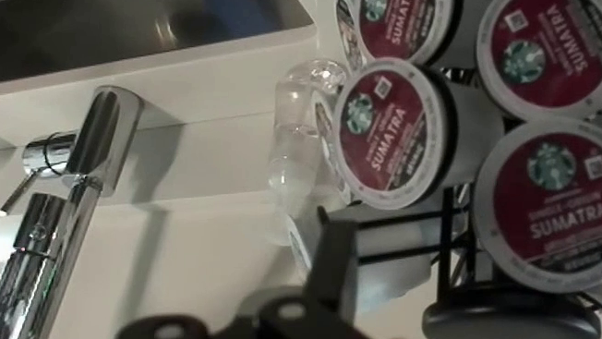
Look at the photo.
What is the true 3D distance from the spot at pixel [410, 9] to the top-row pod seen at [561, 203], in centimetres?
Around 9.7 centimetres
What is the true 3D distance from the spot at pixel [506, 194] to the spot at pixel [195, 254], in centimetres?
Around 61.0 centimetres
What is the true 3D distance from the spot at pixel [247, 264] to the spot at pixel [589, 268], in centimetres?
Around 56.4 centimetres
What is the true 3D distance from the spot at pixel [142, 332] to the spot at pixel [239, 151], in centimetres?
Around 66.8 centimetres
